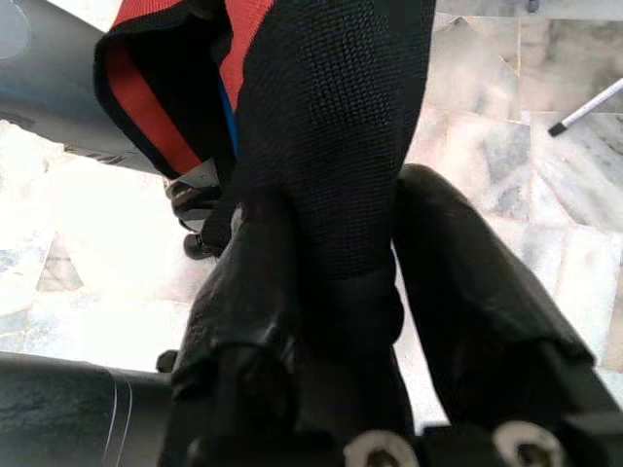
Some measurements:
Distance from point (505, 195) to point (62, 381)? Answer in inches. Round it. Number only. 36
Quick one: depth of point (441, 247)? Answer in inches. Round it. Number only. 3
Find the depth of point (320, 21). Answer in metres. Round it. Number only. 0.06
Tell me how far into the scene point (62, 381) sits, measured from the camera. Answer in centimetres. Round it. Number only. 23
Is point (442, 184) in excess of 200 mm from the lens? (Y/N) N
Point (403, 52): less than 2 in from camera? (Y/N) N
